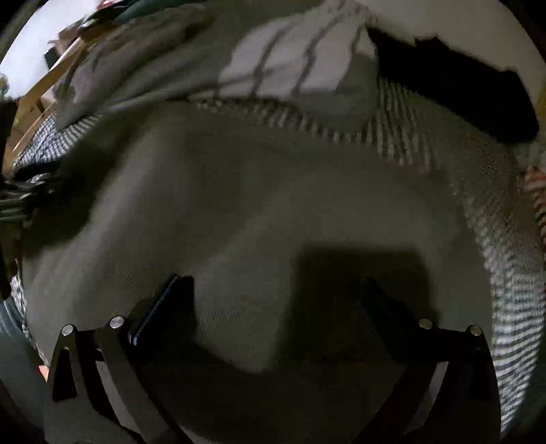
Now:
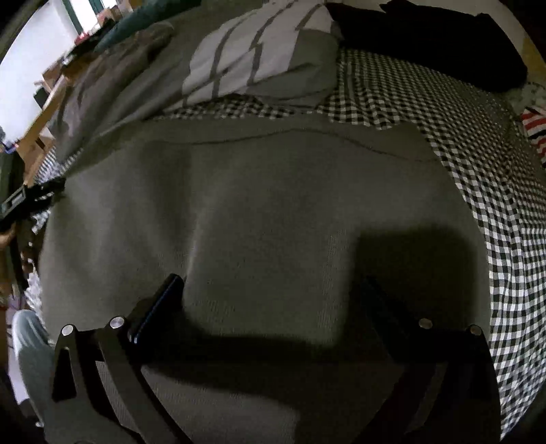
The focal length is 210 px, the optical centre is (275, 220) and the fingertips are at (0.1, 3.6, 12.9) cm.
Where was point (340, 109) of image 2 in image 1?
[377, 139]
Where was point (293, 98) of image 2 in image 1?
[334, 116]
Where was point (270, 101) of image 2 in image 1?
[310, 114]
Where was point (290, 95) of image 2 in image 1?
[332, 112]
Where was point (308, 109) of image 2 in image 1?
[347, 131]
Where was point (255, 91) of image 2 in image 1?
[298, 100]
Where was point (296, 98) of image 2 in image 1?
[337, 117]
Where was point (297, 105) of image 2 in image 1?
[336, 124]
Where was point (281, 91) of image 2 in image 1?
[324, 107]
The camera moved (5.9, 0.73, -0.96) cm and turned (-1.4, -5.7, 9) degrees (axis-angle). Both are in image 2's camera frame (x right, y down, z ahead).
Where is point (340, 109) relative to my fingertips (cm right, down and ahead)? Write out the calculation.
Same point in image 1: (377, 139)
Lens distortion: too large to triangulate
Depth ≈ 24.1 cm
Right of the camera ≈ 8.6 cm
Down from the camera ≈ -14.7 cm
From the fingertips = (right, down, depth) - fingertips = (8.6, -14.7, 24.1) - (0.1, 3.6, 12.9) = (8.5, -18.3, 11.2) cm
Between the fingers? no
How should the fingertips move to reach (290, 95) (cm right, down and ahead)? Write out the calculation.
Same point in image 1: (332, 112)
Lens distortion: too large to triangulate
Depth ≈ 25.5 cm
Right of the camera ≈ 2.1 cm
Down from the camera ≈ -17.5 cm
From the fingertips = (right, down, depth) - fingertips = (2.1, -17.5, 25.5) - (0.1, 3.6, 12.9) = (2.0, -21.1, 12.6) cm
Between the fingers? no
